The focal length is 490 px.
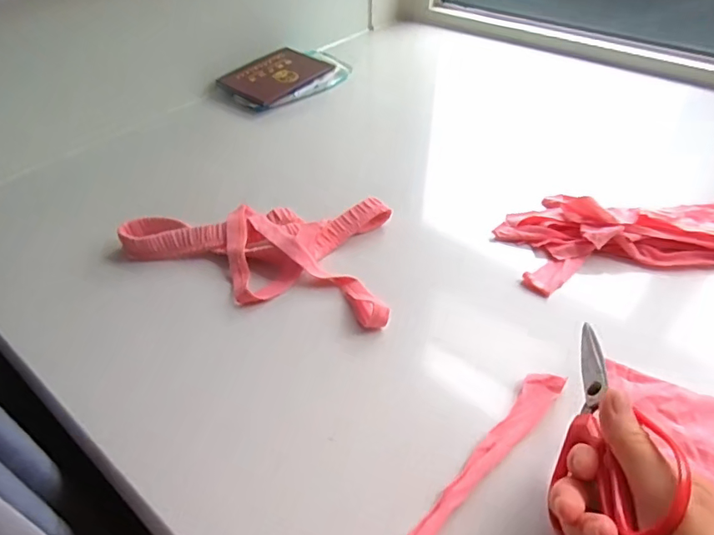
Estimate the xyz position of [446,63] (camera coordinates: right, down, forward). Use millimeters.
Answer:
(205, -467, 1116)

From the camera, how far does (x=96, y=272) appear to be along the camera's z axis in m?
0.485

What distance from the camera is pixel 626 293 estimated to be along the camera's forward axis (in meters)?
1.075

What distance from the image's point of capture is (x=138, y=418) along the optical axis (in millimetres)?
570

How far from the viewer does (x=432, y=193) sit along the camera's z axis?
1294 mm

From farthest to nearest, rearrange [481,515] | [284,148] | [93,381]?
[284,148] → [93,381] → [481,515]

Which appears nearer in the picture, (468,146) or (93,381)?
(93,381)

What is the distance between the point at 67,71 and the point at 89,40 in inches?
1.66

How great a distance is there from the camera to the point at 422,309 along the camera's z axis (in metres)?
1.412

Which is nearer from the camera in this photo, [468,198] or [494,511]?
[494,511]

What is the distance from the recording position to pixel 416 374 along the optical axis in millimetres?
1452

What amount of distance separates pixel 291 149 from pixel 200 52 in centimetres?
39.8

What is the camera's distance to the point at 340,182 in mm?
1217

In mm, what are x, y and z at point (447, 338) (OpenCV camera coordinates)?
(260, 205, 1399)

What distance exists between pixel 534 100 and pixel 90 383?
3.426ft

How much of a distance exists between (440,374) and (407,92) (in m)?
0.783

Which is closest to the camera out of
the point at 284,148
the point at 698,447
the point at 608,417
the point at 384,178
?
the point at 608,417

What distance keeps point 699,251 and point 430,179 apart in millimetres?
866

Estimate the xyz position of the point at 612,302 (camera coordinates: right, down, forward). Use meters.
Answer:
(0.582, 0.079, 1.109)

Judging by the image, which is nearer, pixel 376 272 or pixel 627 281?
pixel 627 281

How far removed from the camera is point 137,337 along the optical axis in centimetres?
53.3

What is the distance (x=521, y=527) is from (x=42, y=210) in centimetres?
60.5

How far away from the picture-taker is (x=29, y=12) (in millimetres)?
481
